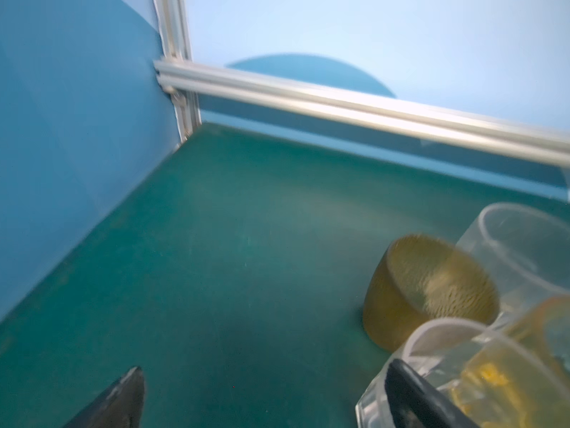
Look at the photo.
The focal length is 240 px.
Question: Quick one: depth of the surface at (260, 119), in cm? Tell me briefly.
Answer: The range from the camera to the surface at (260, 119) is 41.8 cm.

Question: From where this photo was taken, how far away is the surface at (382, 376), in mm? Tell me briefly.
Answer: The depth of the surface at (382, 376) is 177 mm.

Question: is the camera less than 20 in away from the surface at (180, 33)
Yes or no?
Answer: yes

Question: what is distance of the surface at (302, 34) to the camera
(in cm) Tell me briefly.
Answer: In this image, the depth of the surface at (302, 34) is roughly 34.9 cm.

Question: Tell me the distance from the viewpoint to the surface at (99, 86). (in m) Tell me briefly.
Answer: The camera is separated from the surface at (99, 86) by 0.294 m.

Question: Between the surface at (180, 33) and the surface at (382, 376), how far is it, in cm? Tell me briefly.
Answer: distance from the surface at (382, 376) to the surface at (180, 33) is roughly 46.6 cm

